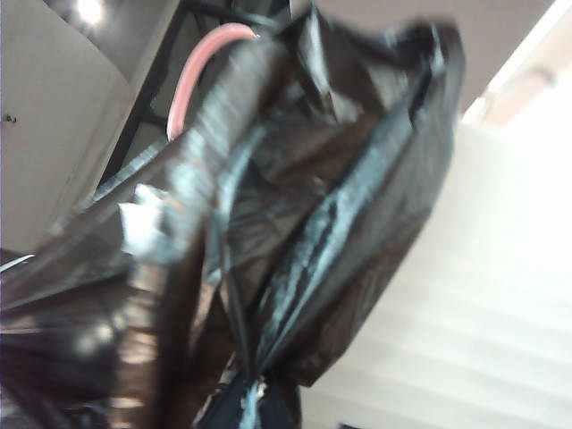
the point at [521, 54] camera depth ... 0.58 m
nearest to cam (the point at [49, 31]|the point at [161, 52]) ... the point at [49, 31]
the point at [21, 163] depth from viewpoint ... 2.31 m
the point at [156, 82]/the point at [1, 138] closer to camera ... the point at [1, 138]
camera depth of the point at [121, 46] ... 3.06 m
